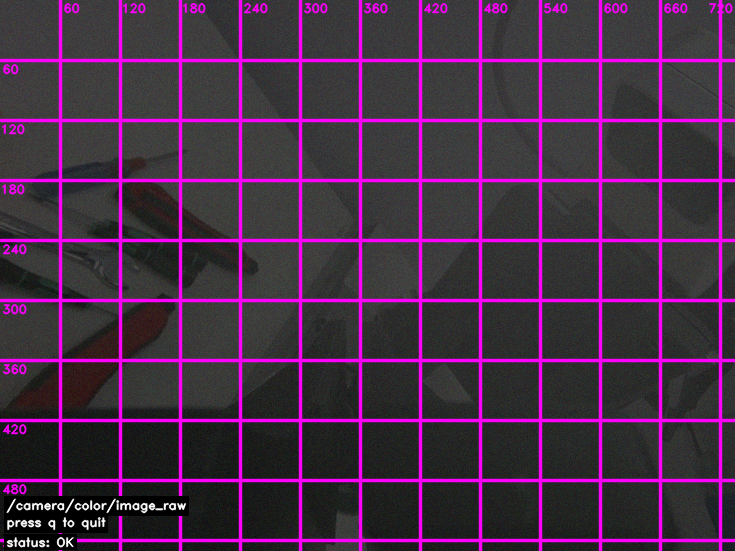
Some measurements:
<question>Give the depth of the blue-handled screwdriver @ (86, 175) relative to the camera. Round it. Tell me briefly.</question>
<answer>The blue-handled screwdriver @ (86, 175) sits 15 in from the camera.</answer>
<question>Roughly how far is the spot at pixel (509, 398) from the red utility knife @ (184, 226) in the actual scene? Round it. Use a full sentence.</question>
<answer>Going straight from the spot at pixel (509, 398) to the red utility knife @ (184, 226) covers 14 in.</answer>
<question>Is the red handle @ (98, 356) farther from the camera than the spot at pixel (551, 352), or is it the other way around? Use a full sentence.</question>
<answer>Out of the red handle @ (98, 356) and the spot at pixel (551, 352), the one further from the camera is the red handle @ (98, 356).</answer>
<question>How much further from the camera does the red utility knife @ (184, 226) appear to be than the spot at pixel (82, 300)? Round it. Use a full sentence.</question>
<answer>The red utility knife @ (184, 226) is more remote from the camera than the spot at pixel (82, 300) by 4 in.</answer>
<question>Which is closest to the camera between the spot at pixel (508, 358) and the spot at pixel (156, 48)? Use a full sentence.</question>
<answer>In the depth comparison of the spot at pixel (508, 358) and the spot at pixel (156, 48), the closer one is the spot at pixel (508, 358).</answer>
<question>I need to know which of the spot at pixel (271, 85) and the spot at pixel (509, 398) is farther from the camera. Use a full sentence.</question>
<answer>Measured from the camera, the farther of the spot at pixel (271, 85) and the spot at pixel (509, 398) is the spot at pixel (271, 85).</answer>
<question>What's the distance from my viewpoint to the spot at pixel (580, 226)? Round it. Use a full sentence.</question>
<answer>From the look of it, the spot at pixel (580, 226) is 6 in from the camera.</answer>
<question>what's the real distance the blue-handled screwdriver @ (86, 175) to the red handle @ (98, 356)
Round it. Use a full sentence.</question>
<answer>The Euclidean distance from the blue-handled screwdriver @ (86, 175) to the red handle @ (98, 356) measures 6 in.</answer>
